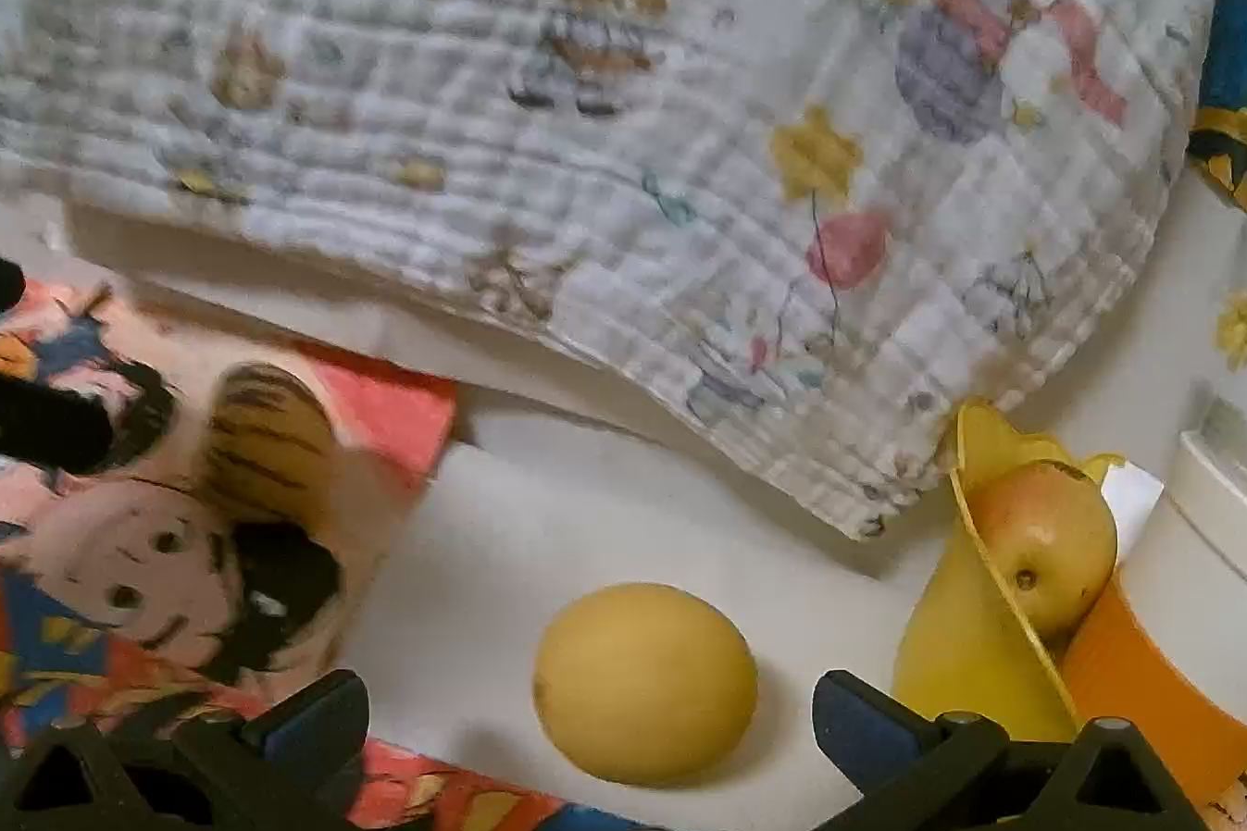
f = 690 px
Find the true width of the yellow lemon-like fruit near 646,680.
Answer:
58 mm.
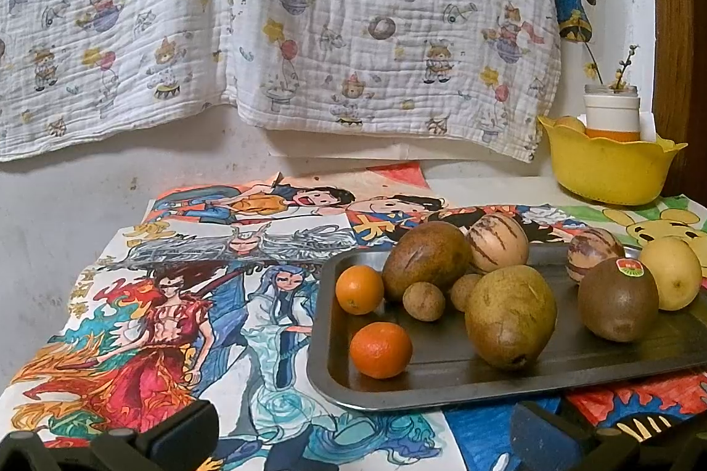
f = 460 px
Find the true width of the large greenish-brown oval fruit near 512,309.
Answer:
50 mm.
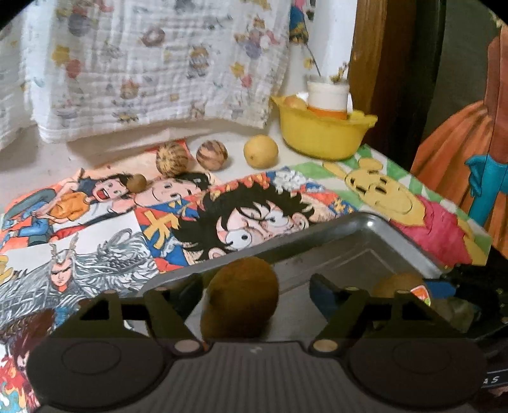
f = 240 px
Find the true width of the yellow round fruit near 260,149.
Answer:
57 mm.
